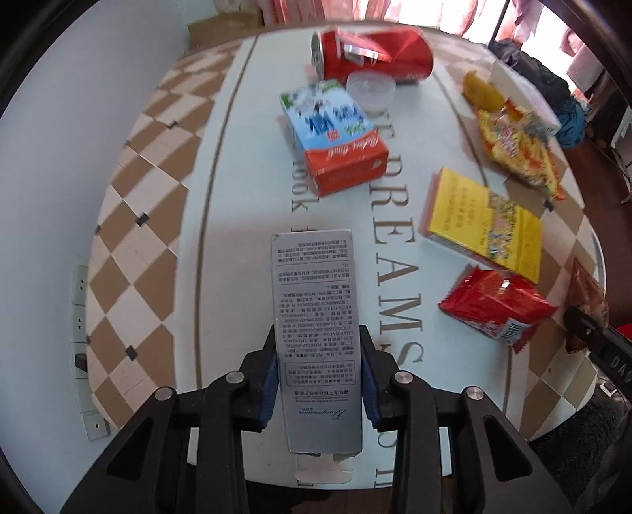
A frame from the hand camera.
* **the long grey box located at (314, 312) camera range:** 9.1 cm
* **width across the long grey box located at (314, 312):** 3.2 cm
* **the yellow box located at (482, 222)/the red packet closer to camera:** the red packet
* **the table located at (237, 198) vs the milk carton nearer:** the milk carton
